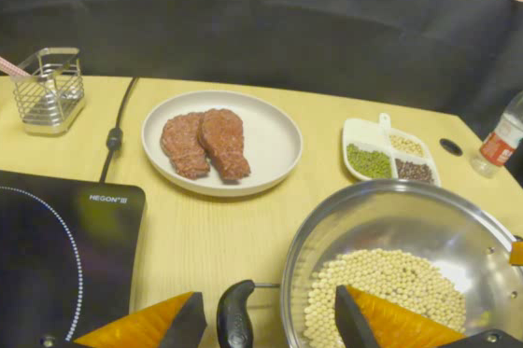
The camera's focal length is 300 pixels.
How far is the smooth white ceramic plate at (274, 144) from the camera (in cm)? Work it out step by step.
Real size ≈ 21.1 cm
Opposite edges: (143, 143), (303, 143)
Size in pixels = 303 - 143 = 160 px
Distance = focal length · real size / size in pixels = 300 · 21.1 / 160 = 39.6 cm
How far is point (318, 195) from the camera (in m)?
0.366
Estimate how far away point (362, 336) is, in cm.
9.9
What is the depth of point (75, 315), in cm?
14.4
